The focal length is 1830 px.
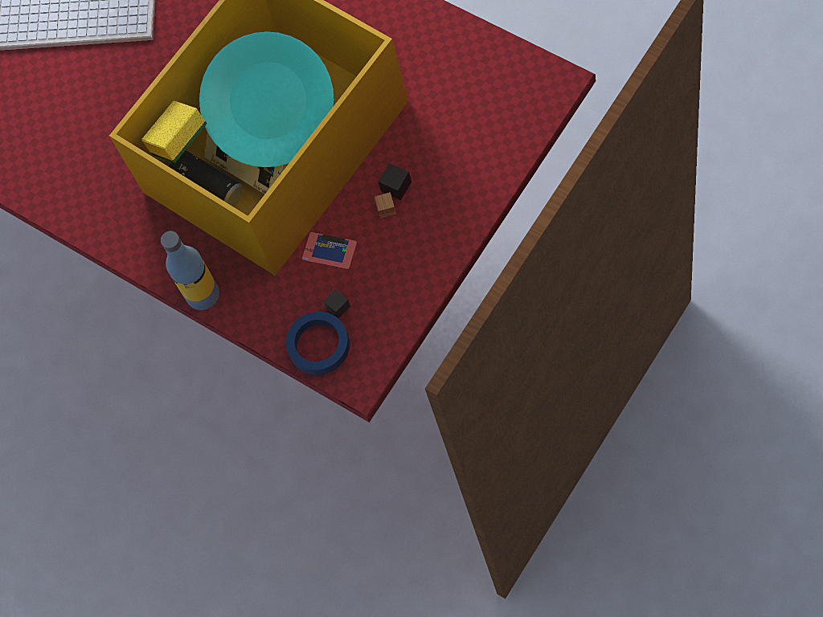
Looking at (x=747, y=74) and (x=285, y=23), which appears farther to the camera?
(x=747, y=74)

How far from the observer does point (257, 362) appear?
401.4cm

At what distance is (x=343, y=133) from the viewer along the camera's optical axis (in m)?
3.092

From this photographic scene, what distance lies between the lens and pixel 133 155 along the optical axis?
3.063 m

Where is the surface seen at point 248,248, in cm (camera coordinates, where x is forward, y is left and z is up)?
(311.4, 27.7, 10.2)

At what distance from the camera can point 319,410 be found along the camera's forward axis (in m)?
3.954

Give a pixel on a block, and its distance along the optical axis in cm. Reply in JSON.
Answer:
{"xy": [395, 181], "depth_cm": 315.8}

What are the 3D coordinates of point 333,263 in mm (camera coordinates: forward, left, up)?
(3157, 135, 78)

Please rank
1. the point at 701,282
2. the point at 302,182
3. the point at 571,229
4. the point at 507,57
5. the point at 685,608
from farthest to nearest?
the point at 701,282, the point at 685,608, the point at 507,57, the point at 302,182, the point at 571,229

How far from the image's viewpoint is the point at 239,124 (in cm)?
312.9

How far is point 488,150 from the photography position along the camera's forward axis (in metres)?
3.202

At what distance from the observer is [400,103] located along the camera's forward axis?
127.23 inches

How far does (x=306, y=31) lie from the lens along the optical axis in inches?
128.14

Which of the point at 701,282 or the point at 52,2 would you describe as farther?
the point at 701,282

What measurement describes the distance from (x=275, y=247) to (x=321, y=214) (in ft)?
0.432

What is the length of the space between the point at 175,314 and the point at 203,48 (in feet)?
3.453

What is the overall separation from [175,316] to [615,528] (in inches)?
42.83

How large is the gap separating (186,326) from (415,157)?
1.039 metres
